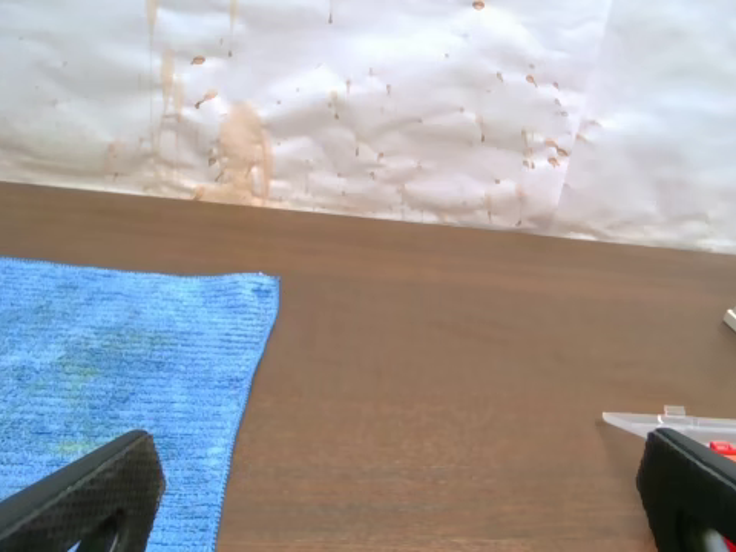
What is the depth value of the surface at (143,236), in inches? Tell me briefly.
In this image, the depth of the surface at (143,236) is roughly 20.2 inches.
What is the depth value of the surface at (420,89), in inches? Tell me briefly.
In this image, the depth of the surface at (420,89) is roughly 21.9 inches.
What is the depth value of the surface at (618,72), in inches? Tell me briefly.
In this image, the depth of the surface at (618,72) is roughly 21.7 inches.
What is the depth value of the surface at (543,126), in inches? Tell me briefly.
In this image, the depth of the surface at (543,126) is roughly 22.6 inches.
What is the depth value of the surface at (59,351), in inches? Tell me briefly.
In this image, the depth of the surface at (59,351) is roughly 13.8 inches.
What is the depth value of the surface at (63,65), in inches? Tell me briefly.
In this image, the depth of the surface at (63,65) is roughly 21.3 inches.
